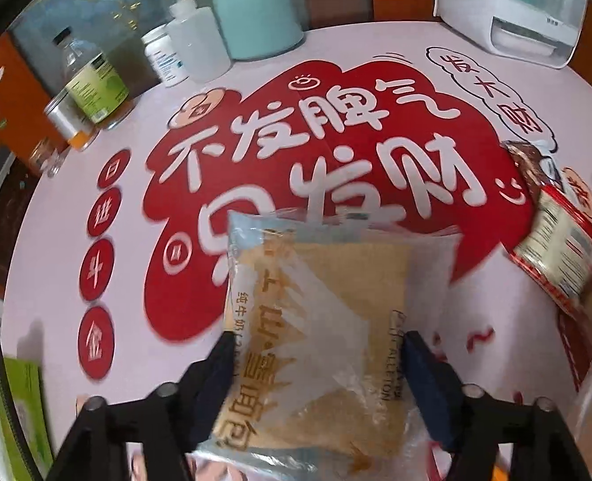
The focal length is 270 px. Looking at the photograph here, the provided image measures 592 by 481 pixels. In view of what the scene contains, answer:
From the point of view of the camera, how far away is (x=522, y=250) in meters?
0.126

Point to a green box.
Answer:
(25, 418)

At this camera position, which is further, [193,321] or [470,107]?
[470,107]

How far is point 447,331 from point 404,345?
0.044m

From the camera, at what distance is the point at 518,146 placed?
0.535 feet

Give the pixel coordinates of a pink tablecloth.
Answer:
[74,214]

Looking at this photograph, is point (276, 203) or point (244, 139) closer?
point (276, 203)

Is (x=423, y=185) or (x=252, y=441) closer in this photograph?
(x=252, y=441)

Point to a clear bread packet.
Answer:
[318,321]

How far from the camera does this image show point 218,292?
165 millimetres

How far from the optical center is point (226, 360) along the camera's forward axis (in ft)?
0.319

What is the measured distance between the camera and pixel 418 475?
3.61 inches

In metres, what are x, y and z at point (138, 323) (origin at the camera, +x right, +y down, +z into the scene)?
(-0.114, 0.056, 0.166)

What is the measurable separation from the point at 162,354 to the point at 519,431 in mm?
188

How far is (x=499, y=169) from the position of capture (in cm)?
16.9

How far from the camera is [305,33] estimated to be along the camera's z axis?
0.349 m

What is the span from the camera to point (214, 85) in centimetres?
30.1

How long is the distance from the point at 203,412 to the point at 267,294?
59 millimetres

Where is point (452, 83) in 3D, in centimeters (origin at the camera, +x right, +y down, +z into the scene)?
(16.7, -18.0, 23.0)

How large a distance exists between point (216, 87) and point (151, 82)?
0.181 metres
